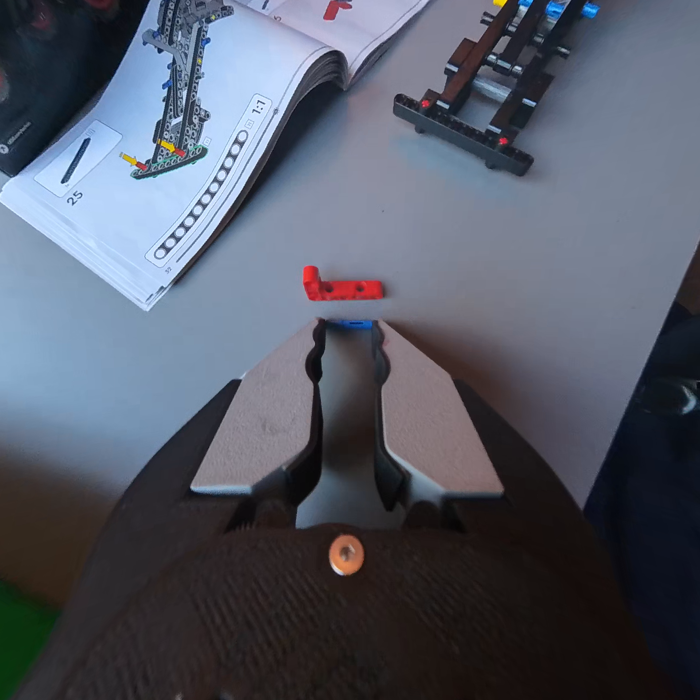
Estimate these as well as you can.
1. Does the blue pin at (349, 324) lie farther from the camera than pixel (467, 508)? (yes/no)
yes
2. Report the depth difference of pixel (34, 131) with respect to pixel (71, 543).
46 mm
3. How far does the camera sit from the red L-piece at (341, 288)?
155 mm
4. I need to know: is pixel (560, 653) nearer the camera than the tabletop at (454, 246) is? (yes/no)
yes
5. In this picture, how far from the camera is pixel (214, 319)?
158 mm
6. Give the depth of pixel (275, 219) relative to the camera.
172 mm
